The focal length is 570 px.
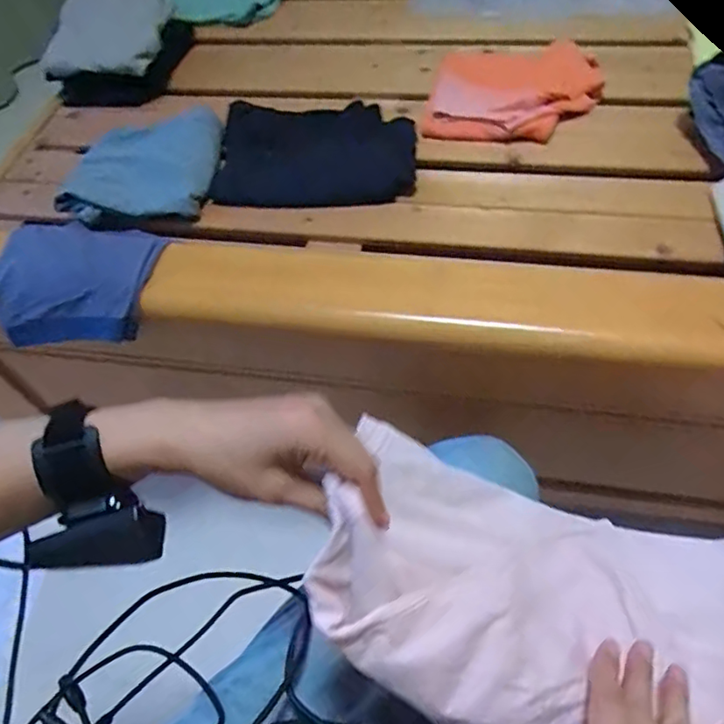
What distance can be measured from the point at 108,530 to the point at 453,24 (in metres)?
1.080

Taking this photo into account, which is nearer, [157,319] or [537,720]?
[537,720]

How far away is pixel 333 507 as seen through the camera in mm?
322

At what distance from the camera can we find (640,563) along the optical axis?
42.1 cm

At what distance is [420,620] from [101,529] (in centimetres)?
19.1

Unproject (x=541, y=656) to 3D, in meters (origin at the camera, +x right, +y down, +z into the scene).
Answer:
(0.111, 0.182, 0.351)

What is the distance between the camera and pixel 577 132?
0.836m

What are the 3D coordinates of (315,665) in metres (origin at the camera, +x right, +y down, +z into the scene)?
(-0.034, 0.224, 0.420)

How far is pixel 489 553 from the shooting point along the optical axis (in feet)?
1.265

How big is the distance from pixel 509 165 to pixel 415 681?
2.300 feet

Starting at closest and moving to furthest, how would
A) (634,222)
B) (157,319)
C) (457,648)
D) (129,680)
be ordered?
(457,648)
(129,680)
(157,319)
(634,222)

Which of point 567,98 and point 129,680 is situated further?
point 567,98

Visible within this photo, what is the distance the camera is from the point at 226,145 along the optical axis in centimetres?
85.7

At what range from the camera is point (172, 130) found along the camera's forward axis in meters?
0.827

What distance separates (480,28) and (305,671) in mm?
1076

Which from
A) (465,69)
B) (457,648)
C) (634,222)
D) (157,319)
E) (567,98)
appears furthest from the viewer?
(465,69)

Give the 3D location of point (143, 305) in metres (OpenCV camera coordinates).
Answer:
(-0.239, -0.062, 0.627)

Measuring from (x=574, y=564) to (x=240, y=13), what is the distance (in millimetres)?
1121

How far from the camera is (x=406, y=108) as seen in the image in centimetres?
87.2

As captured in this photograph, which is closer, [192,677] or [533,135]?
[192,677]

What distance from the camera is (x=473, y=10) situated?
3.499ft

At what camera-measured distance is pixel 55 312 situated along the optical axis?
2.082ft

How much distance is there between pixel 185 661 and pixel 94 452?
10.00 inches
